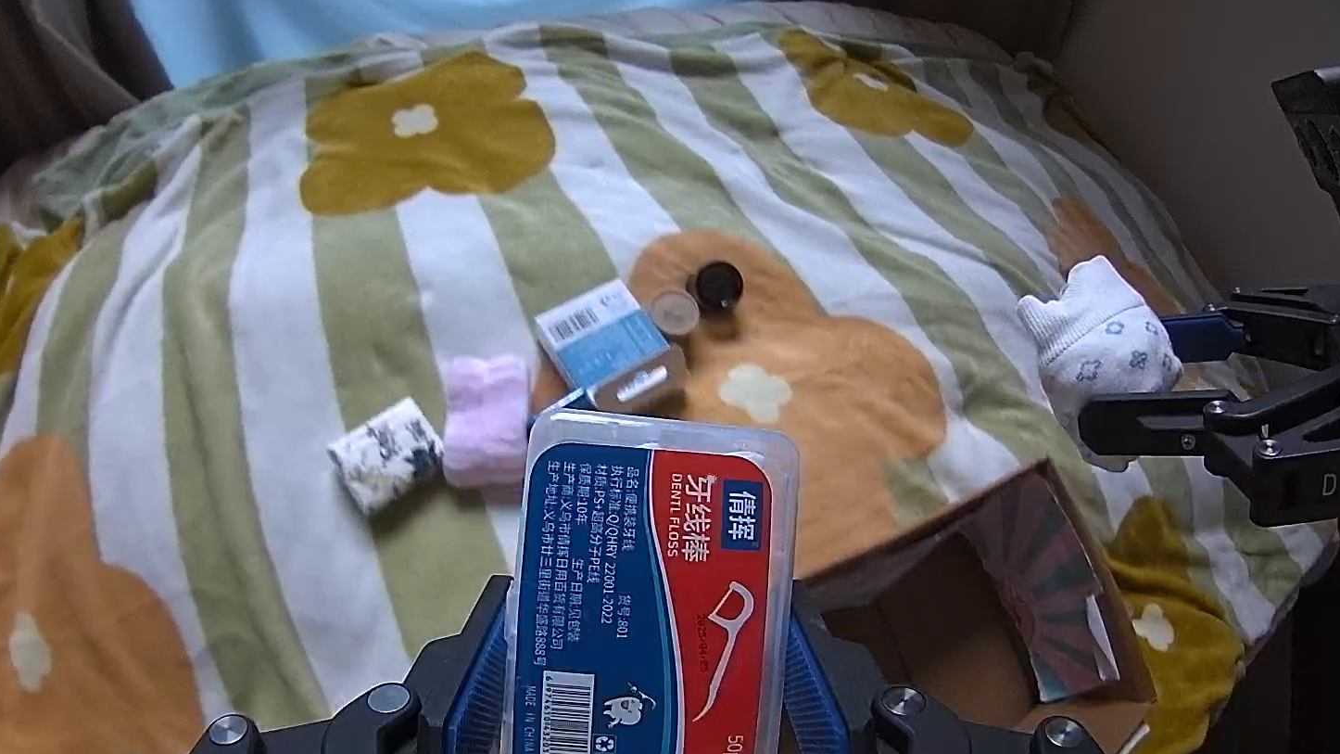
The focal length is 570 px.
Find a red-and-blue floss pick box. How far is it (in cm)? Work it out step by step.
Pixel: (649, 606)
Edges: (509, 608), (786, 632)
Span in pixels = √((786 - 509)² + (632 - 608)²) = 278 px
Physical span ≈ 5.3 cm
Distance = focal length × physical span / span in pixels = 570 × 5.3 / 278 = 10.9 cm
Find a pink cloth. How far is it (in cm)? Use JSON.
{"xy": [485, 442], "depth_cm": 32.9}
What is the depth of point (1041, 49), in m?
0.85
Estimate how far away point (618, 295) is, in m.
0.39
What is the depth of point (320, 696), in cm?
27.5
